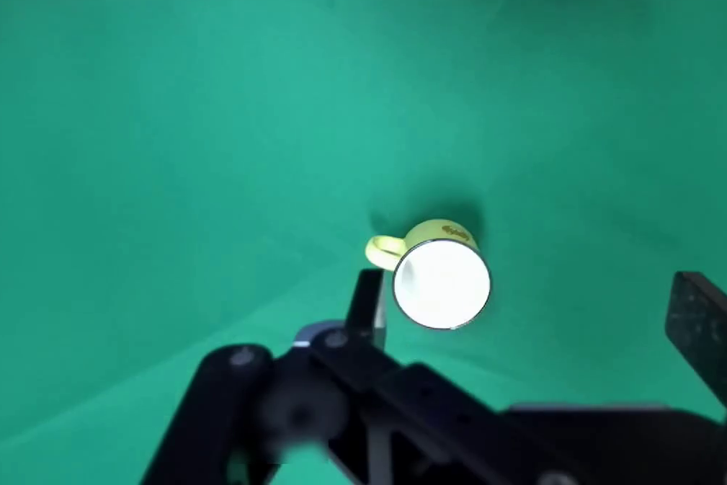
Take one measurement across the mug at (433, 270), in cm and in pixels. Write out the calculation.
True size ~ 9.3 cm
Opposite edges: (394, 297), (475, 243)
Size in the image = sqrt((475 - 394)**2 + (297 - 243)**2) = 97 px
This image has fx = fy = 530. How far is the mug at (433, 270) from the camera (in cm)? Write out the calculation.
Distance = focal length * true size / size in the image = 530 * 9.3 / 97 = 50.8 cm
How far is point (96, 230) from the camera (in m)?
0.562
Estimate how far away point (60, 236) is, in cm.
56.2
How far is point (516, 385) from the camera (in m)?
0.648
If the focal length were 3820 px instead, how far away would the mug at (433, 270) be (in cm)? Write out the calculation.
Distance = focal length * true size / size in the image = 3820 * 9.3 / 97 = 366.2 cm
